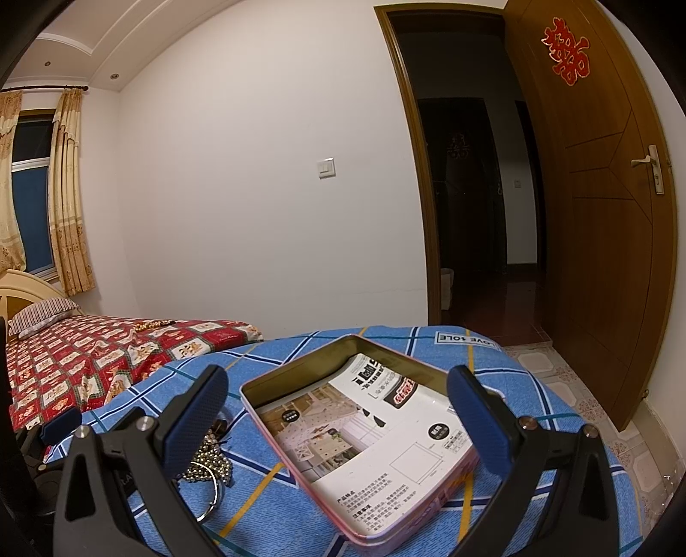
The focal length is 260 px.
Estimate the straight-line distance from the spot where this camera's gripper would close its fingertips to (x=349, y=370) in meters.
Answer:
0.185

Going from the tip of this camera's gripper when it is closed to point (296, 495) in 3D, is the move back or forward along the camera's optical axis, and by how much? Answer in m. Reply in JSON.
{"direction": "forward", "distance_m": 0.028}

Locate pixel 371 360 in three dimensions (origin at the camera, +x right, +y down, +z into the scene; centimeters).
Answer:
(4.3, 8.0, 29.8)

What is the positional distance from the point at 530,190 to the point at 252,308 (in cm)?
296.5

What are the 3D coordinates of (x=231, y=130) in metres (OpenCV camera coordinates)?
(-0.606, -0.953, 1.245)

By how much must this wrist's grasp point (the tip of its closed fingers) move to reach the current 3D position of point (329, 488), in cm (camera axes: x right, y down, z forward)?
(-0.6, 11.3, 3.1)

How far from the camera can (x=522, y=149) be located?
2.000 metres

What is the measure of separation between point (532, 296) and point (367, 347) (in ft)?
7.696

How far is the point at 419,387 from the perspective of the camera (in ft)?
0.796

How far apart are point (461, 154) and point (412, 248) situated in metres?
1.850

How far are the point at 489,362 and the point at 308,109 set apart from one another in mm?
1380

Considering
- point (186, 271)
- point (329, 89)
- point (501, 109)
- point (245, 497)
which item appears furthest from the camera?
point (501, 109)

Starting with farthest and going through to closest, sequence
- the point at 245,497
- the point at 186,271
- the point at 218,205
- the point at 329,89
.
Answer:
1. the point at 186,271
2. the point at 218,205
3. the point at 329,89
4. the point at 245,497

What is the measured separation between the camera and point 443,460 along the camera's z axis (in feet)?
0.534

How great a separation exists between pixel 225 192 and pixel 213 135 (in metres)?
0.402

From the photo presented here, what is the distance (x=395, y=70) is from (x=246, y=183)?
1018 millimetres

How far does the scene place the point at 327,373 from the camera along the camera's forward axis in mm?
304

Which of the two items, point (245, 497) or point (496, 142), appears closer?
point (245, 497)

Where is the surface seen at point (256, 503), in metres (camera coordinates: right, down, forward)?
(-0.061, 0.163, 0.148)

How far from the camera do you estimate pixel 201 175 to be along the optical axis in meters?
1.372

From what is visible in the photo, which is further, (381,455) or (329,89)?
(329,89)

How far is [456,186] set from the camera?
7.735 ft

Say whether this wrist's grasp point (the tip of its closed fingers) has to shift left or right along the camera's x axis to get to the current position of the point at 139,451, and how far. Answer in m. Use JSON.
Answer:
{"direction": "left", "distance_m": 0.056}

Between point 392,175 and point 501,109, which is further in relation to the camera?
point 501,109

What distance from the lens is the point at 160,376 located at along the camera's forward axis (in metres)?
0.319

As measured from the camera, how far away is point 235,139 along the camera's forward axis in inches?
49.52

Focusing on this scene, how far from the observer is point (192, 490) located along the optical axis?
153 millimetres
